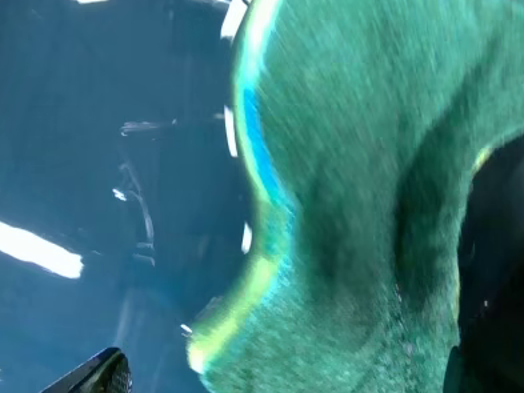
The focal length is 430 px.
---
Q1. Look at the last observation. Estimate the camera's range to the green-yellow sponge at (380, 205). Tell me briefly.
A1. Estimated at 0.096 m.

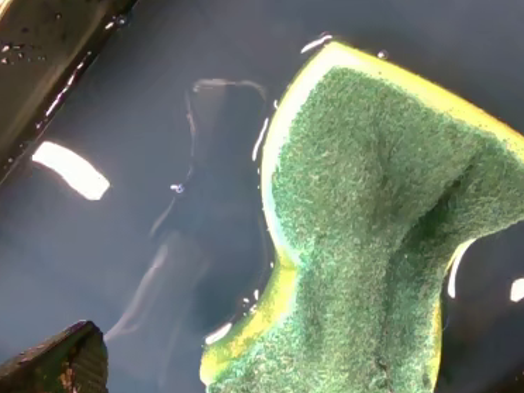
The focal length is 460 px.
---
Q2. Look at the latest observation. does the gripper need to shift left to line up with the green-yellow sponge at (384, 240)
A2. no

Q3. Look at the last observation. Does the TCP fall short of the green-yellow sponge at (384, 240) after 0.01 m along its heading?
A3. yes

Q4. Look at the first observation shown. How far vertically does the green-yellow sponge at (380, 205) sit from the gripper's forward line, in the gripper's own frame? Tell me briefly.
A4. Target offset 0.033 m up.

